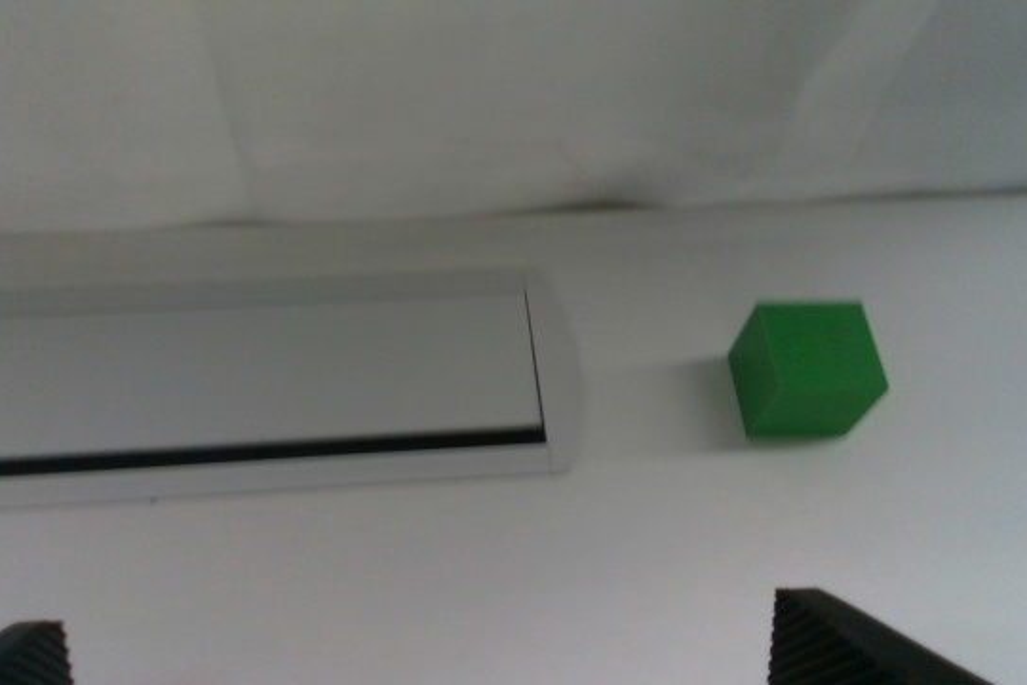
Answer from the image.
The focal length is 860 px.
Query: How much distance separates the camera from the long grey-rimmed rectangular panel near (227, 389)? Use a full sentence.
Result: From where the picture was taken, the long grey-rimmed rectangular panel near (227, 389) is about 44.5 centimeters away.
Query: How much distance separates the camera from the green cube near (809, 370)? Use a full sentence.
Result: From where the picture was taken, the green cube near (809, 370) is about 39.6 centimeters away.
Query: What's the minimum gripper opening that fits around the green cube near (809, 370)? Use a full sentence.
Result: The width of the green cube near (809, 370) is 7.1 centimeters.
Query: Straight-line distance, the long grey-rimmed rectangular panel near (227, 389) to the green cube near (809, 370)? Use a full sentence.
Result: The actual distance between the long grey-rimmed rectangular panel near (227, 389) and the green cube near (809, 370) is close to 28.4 centimeters.
